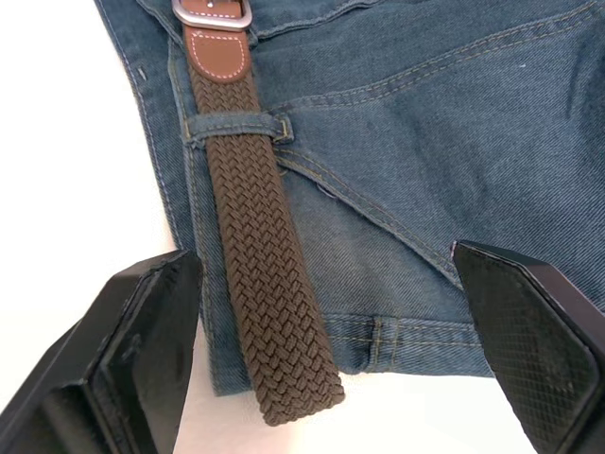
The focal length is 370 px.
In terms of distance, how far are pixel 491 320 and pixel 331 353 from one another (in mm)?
48

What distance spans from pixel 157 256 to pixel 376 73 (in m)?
0.128

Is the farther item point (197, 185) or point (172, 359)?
point (197, 185)

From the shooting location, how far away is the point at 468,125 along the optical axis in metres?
0.149

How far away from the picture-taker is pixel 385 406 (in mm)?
126

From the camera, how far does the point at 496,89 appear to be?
5.98 inches

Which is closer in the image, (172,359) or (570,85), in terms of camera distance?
(172,359)

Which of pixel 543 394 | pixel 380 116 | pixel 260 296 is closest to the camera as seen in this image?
pixel 543 394

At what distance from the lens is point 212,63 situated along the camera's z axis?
14.6 cm

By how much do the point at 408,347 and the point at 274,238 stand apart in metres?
0.057

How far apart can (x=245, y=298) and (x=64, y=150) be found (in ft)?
0.287

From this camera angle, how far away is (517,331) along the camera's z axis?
0.072m

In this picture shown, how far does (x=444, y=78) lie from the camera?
156 mm

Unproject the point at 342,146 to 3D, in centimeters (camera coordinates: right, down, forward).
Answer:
(1.7, -3.2, 15.3)

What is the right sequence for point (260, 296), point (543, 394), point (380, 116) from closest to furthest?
point (543, 394) < point (260, 296) < point (380, 116)

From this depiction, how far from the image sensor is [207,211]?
0.129 metres

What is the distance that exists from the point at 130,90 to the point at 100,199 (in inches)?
1.97

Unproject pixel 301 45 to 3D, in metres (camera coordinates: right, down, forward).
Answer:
(-0.001, -0.081, 0.167)

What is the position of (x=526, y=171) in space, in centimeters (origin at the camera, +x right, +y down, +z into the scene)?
(8.4, -2.0, 13.9)

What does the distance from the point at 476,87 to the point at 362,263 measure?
0.090 metres

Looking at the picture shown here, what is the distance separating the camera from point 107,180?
134 millimetres

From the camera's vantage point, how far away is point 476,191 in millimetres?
141

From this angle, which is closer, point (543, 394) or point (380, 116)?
point (543, 394)
